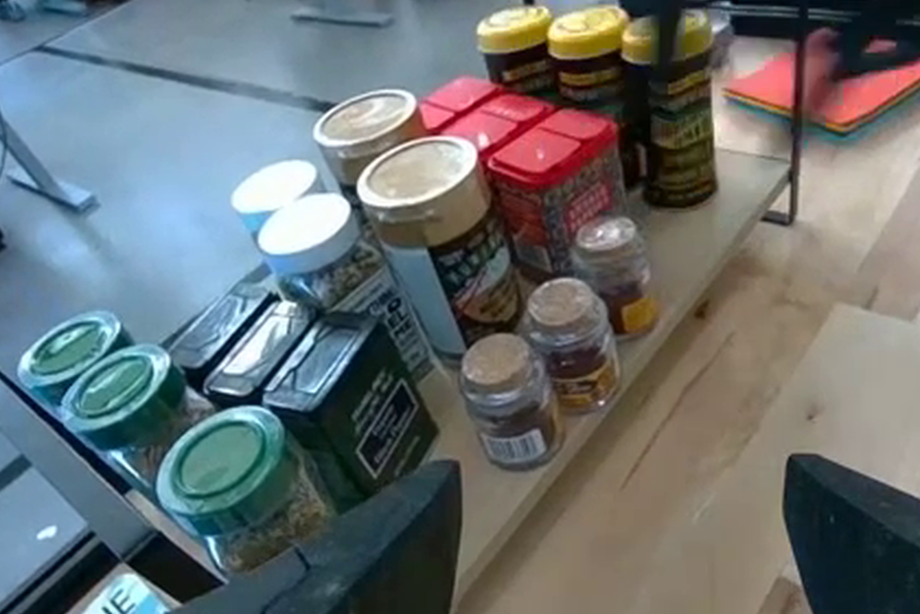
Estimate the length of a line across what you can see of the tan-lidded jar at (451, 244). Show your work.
True span ≈ 5.4 cm
Opposite edges: (395, 269), (500, 224)
Span in the image = √((500 - 395)² + (269 - 224)²) = 114 px
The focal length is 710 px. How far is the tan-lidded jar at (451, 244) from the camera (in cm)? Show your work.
Depth = focal length · true span / span in the image = 710 · 5.4 / 114 = 33.6 cm
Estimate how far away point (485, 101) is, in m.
0.43
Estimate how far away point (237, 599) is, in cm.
6.3
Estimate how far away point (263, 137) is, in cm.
282.1
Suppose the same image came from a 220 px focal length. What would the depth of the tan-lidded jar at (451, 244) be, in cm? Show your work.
Depth = focal length · true span / span in the image = 220 · 5.4 / 114 = 10.4 cm
